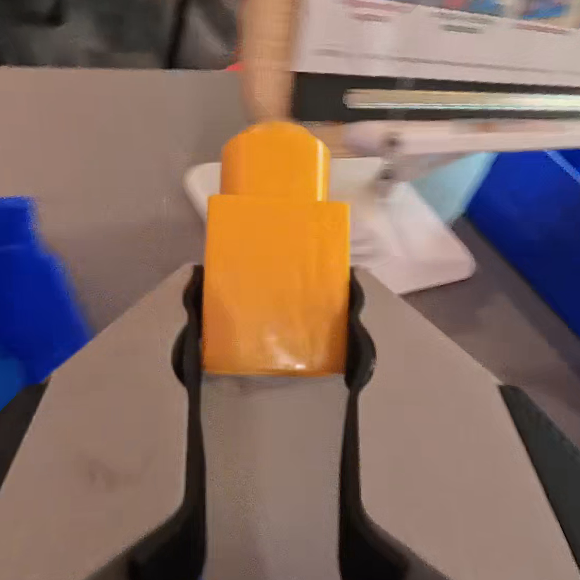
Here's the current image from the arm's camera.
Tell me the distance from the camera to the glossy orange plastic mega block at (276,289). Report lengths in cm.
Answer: 12.1cm
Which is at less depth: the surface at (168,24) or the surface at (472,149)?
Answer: The surface at (472,149)
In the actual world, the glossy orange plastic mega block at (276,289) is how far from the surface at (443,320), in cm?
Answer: 35.9cm
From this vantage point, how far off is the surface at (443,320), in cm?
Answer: 45.6cm
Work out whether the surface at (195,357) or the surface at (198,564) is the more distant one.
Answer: The surface at (195,357)
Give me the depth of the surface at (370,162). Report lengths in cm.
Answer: 56.6cm
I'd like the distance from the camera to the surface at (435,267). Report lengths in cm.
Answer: 49.3cm
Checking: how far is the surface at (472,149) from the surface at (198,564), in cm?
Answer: 30.4cm
